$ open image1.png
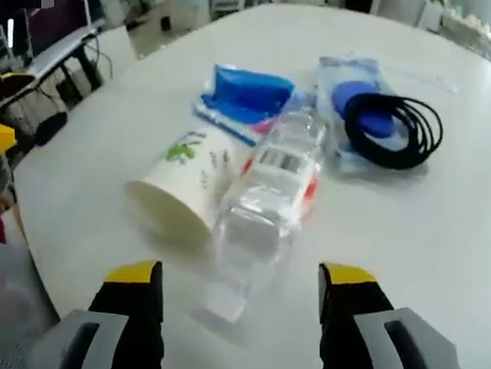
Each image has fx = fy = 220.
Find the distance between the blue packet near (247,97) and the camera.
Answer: The camera is 25.5 cm from the blue packet near (247,97).
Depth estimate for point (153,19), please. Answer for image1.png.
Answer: 353.2 cm.
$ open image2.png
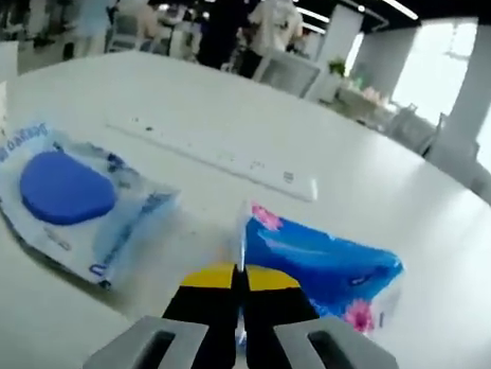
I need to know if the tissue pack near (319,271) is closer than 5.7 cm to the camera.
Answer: nope
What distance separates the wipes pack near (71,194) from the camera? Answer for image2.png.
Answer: Roughly 14.0 cm from the viewpoint.
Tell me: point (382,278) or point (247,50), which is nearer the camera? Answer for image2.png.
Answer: Point (382,278), it seems.
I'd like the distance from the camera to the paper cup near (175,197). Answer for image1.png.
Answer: Somewhere near 12.7 cm.
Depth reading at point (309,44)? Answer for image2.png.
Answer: 443.1 cm or so.
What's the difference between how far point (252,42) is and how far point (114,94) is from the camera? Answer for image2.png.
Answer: Depth difference is 170.2 cm.
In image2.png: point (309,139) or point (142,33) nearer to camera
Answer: That would be point (309,139).
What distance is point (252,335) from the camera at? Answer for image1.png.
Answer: Approximately 12.5 cm.
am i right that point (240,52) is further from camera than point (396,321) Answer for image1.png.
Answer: yep
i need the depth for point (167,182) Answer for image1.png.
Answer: It's 12.9 cm away.
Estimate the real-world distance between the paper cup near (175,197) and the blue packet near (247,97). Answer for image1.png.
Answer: Straight line: 17.5 cm.
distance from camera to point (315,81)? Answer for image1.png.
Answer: Depth: 29.6 cm.
